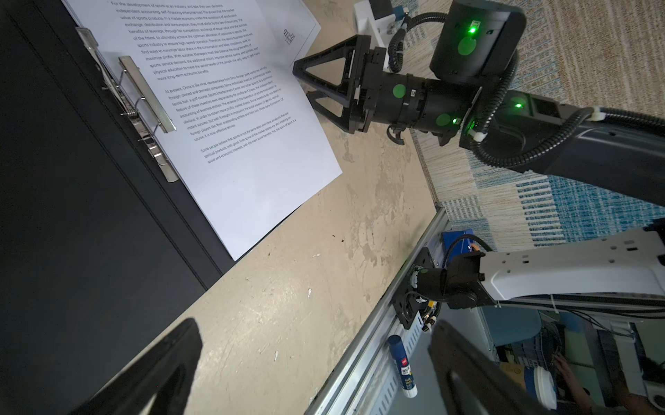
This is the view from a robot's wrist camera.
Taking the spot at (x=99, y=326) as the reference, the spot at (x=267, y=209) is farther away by 11.9 cm.
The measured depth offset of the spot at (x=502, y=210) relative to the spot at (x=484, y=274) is 24.0 cm.
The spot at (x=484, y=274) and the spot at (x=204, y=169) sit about 45.3 cm from each other.
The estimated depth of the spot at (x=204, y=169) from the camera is 25.1 cm.
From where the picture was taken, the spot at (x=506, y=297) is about 38.2 cm away.
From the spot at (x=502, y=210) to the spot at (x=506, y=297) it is 33.9 cm.
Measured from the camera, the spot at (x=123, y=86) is 21.2 cm away.
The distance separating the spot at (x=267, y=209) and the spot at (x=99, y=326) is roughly 17.7 cm.
